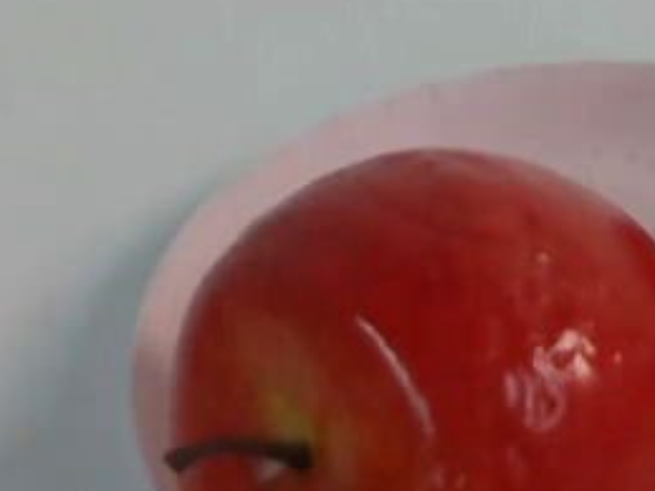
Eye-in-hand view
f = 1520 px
Between the spot at (x=294, y=89) and the spot at (x=643, y=337), the lens is nearest to the spot at (x=643, y=337).
The spot at (x=79, y=289) lies at roughly 32.7 cm from the camera.
As for the spot at (x=464, y=350) and the spot at (x=142, y=234), the farther away is the spot at (x=142, y=234).
